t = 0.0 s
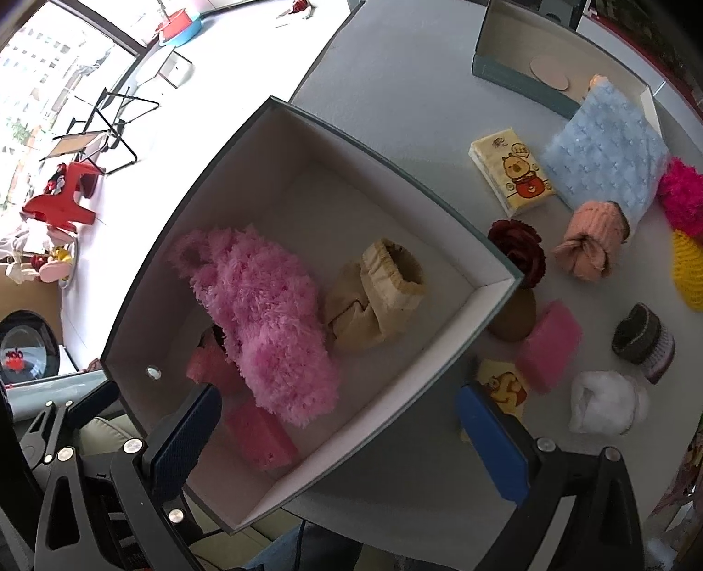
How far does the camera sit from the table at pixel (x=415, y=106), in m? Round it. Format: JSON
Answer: {"result_m": 0.24}
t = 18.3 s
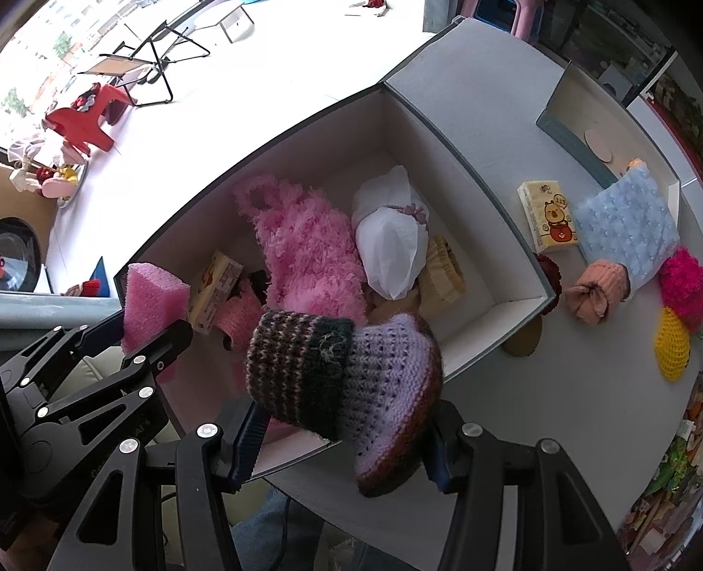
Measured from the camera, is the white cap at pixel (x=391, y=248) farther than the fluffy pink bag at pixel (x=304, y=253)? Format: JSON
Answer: {"result": false}
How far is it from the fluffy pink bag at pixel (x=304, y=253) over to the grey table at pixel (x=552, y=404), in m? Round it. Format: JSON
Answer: {"result_m": 0.28}
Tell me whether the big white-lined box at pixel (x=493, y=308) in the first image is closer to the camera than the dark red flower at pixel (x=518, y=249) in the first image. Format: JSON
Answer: {"result": true}
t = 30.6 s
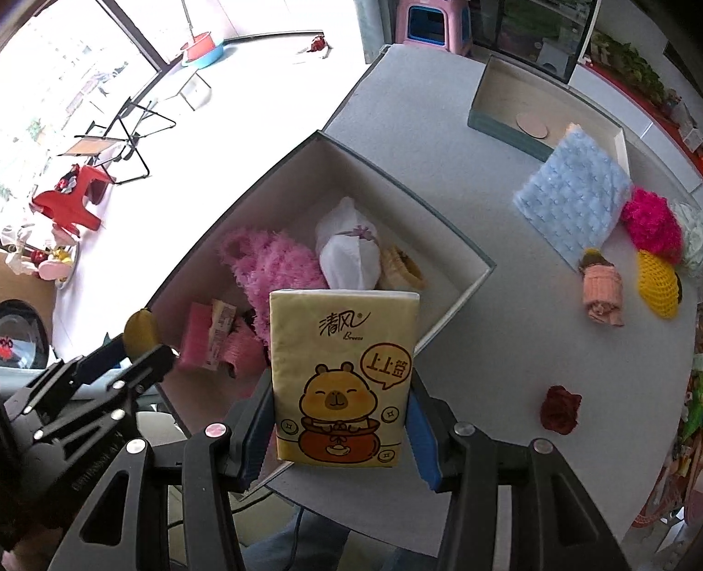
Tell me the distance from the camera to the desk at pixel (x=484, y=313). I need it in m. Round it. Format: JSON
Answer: {"result_m": 0.27}
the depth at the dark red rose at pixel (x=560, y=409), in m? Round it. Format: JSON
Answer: {"result_m": 0.21}
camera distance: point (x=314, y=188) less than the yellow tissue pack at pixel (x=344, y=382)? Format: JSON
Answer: {"result": false}
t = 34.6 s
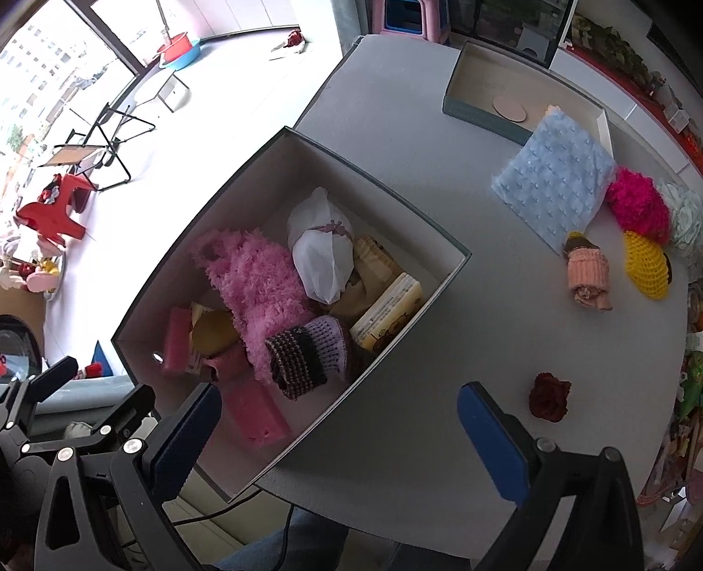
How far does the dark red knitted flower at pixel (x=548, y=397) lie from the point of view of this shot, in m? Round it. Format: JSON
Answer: {"result_m": 0.22}
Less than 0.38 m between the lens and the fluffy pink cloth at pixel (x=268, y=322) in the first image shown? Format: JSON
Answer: {"result": true}
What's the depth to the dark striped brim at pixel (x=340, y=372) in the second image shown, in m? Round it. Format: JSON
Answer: {"result_m": 0.08}
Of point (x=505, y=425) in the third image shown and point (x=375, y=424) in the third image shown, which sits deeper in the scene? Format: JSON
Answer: {"result": "point (x=505, y=425) in the third image shown"}
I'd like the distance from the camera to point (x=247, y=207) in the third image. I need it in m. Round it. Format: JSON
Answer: {"result_m": 0.24}
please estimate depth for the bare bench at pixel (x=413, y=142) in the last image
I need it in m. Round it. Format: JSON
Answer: {"result_m": 0.32}
